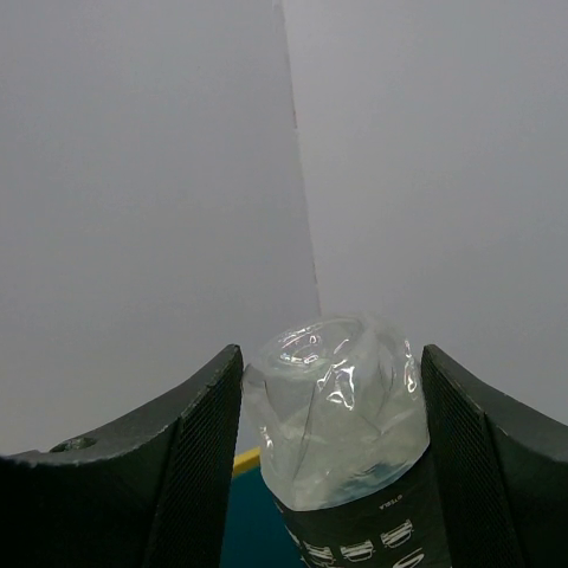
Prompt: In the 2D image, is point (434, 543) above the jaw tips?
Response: No.

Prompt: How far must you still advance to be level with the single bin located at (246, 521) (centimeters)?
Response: I'd say 1.6 centimeters.

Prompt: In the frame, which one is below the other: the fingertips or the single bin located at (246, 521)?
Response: The single bin located at (246, 521) appears below the fingertips in the frame.

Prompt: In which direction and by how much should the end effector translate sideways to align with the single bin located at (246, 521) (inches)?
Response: Maybe 2.9 inches to the left.

